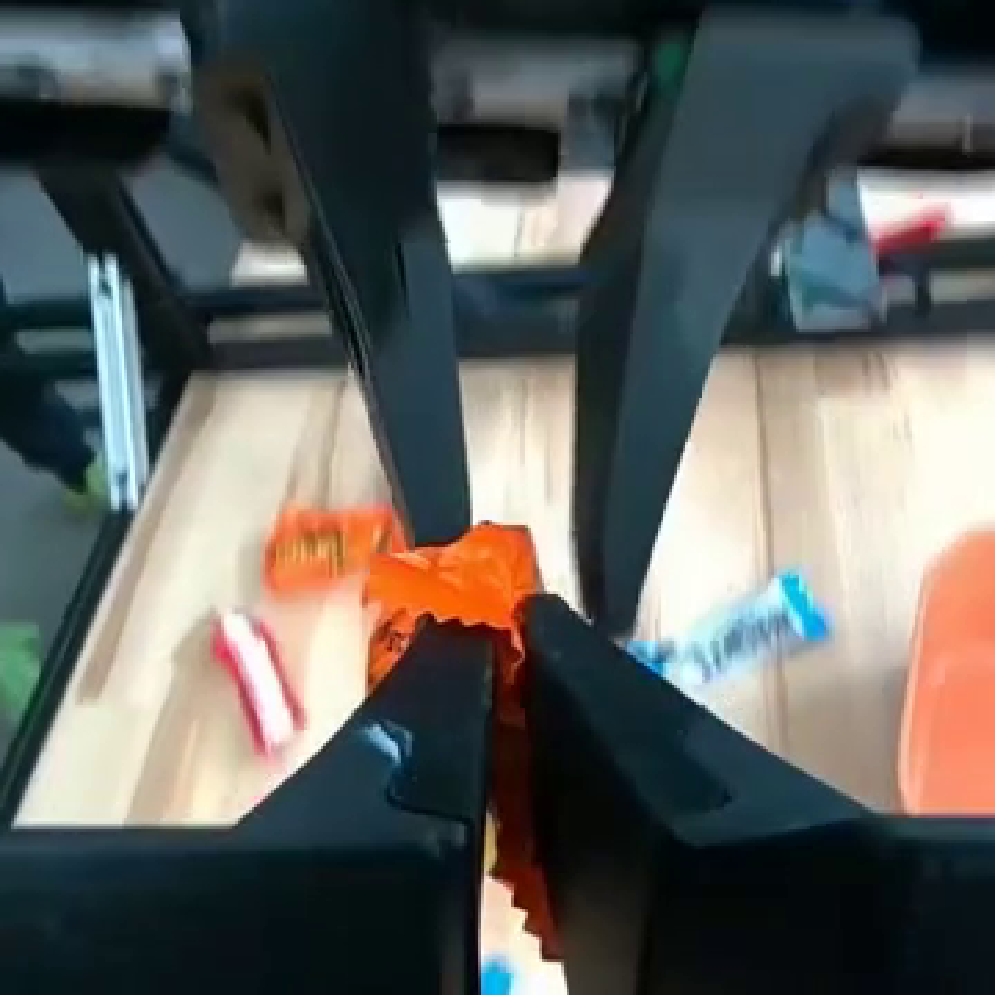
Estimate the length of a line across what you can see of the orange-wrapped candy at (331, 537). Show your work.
Actual span ≈ 4.1 cm
Endpoints: (331, 511), (333, 580)
Span in pixels = sqrt((333 - 331)^2 + (580 - 511)^2) = 69 px
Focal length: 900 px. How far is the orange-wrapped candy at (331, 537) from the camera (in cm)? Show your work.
Depth = focal length * actual span / span in pixels = 900 * 4.1 / 69 = 53.5 cm
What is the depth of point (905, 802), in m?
0.308
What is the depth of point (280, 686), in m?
0.459
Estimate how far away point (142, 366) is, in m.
0.601
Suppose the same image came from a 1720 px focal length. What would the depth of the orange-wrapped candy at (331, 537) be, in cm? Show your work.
Depth = focal length * actual span / span in pixels = 1720 * 4.1 / 69 = 102.2 cm
